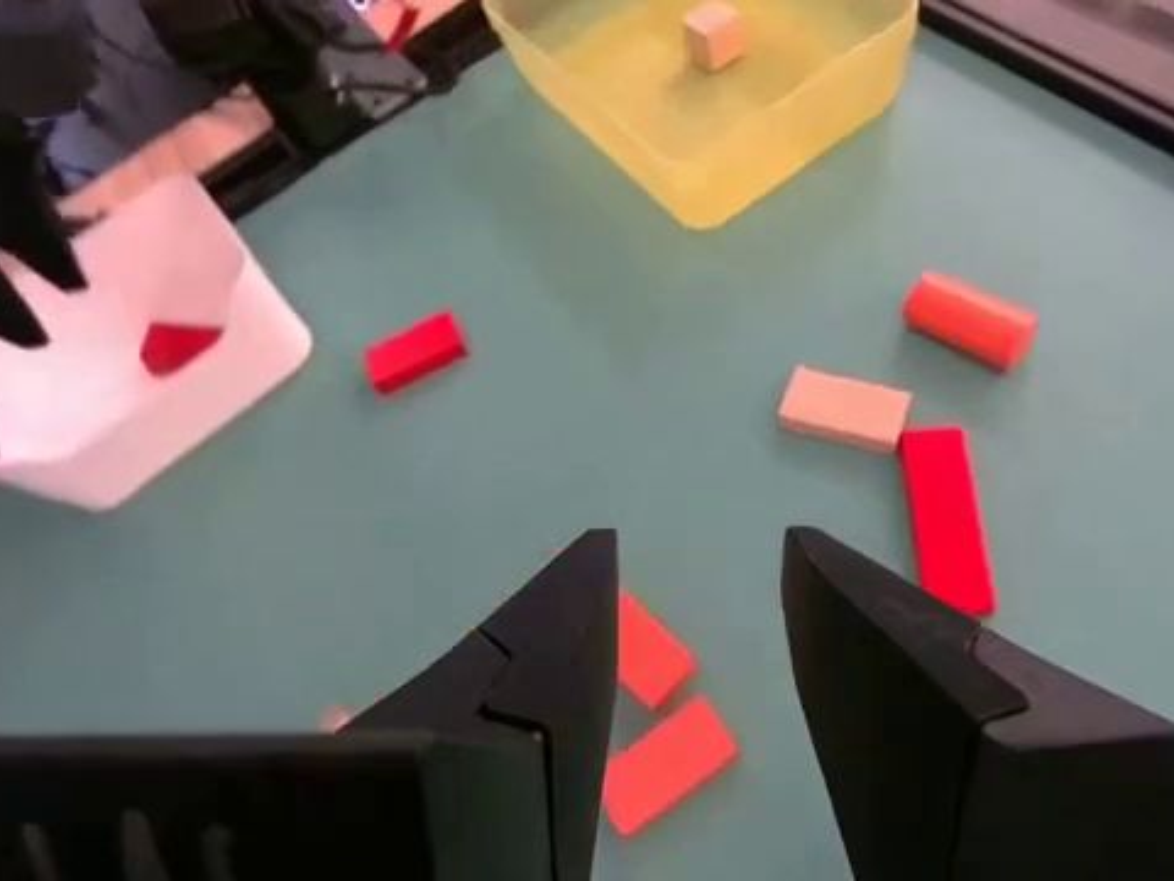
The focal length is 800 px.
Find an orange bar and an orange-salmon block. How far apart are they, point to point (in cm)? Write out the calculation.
Orange bar: at (977, 321), depth ≈ 40.1 cm
Orange-salmon block: at (835, 407), depth ≈ 40.6 cm
Offset in the image plane ≈ 8.3 cm
Depth offset = 40.6 - 40.1 = 0.5 cm
Distance = √(offset in the image plane² + depth offset²) = √(8.3² + 0.5²) = 8.3 cm
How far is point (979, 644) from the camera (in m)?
0.072
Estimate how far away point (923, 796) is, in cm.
6.8
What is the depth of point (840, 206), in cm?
48.6
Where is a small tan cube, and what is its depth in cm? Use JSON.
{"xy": [710, 57], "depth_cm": 55.4}
